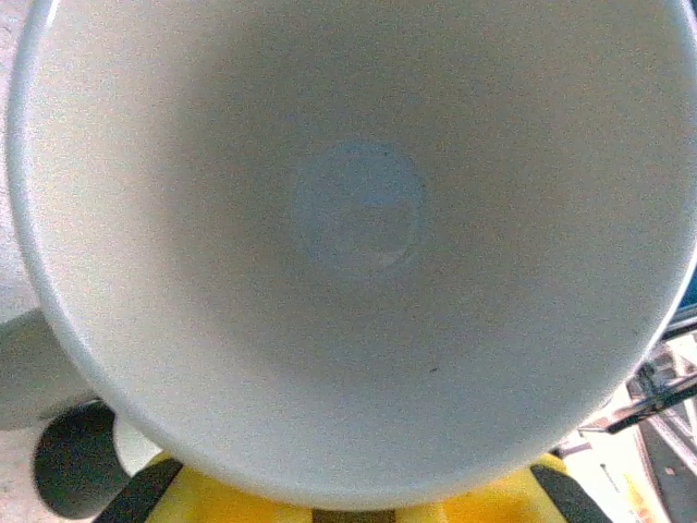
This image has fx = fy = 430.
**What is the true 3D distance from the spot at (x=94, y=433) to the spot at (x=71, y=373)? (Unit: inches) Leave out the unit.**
2.6

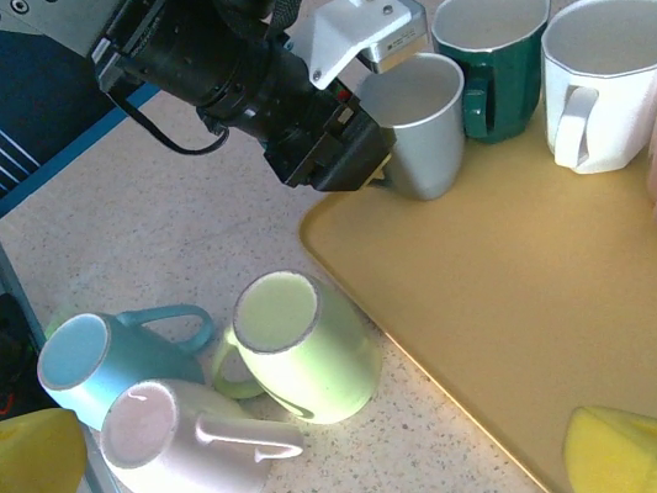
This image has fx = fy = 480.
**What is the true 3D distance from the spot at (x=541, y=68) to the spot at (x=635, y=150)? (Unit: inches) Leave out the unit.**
3.8

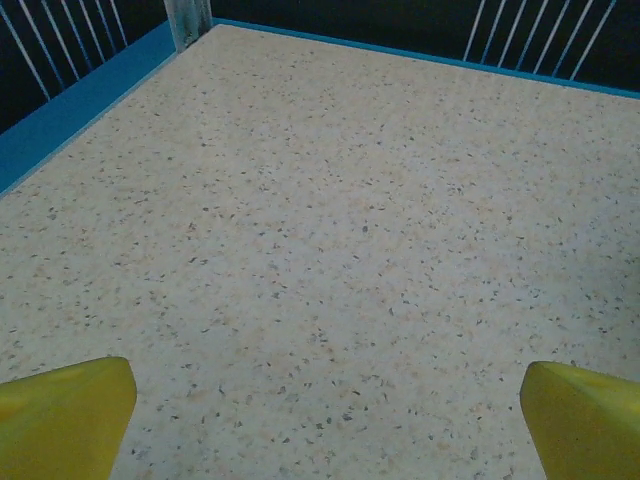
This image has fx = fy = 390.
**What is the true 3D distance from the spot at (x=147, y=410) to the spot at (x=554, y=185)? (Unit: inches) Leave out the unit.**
11.2

